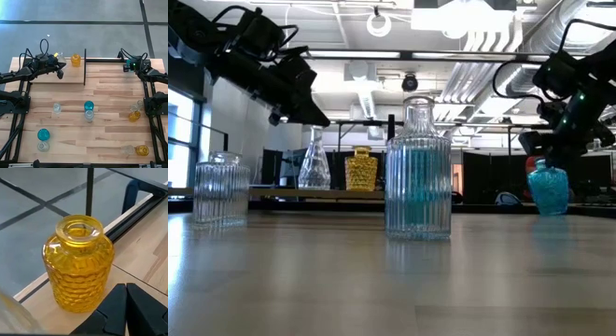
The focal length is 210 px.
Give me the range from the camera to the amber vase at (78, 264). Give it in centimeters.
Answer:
~20.0 centimeters
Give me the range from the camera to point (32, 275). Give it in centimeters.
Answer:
~146.9 centimeters
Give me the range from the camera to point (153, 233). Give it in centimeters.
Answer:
~43.0 centimeters
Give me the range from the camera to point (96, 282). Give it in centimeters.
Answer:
~21.3 centimeters
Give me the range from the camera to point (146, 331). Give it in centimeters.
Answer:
~6.6 centimeters
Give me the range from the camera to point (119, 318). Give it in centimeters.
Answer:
~6.6 centimeters
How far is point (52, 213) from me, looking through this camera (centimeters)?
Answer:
~205.4 centimeters
